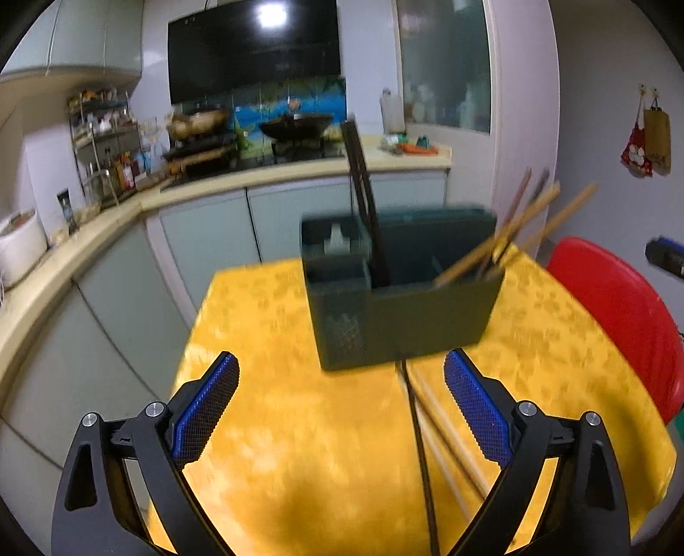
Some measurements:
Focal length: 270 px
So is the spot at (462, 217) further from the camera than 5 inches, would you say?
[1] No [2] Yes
2
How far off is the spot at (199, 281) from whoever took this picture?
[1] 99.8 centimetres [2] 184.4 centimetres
1
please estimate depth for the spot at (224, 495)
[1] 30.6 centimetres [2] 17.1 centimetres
2
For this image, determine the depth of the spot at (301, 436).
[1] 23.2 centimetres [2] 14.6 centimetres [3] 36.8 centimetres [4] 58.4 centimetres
1
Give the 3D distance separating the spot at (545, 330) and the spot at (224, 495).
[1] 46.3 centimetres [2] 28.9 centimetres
1
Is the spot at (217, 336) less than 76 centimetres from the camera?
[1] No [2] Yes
2
